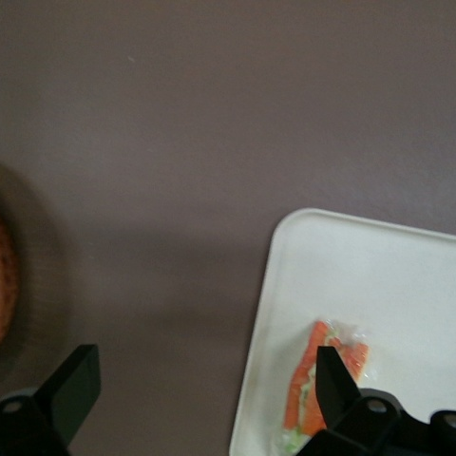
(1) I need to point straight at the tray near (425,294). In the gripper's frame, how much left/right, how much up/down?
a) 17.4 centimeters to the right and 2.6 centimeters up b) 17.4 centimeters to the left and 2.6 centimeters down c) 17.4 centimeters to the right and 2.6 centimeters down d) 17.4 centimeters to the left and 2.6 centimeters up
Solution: c) 17.4 centimeters to the right and 2.6 centimeters down
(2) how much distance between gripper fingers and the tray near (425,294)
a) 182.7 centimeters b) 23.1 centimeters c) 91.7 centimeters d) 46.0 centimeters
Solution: b) 23.1 centimeters
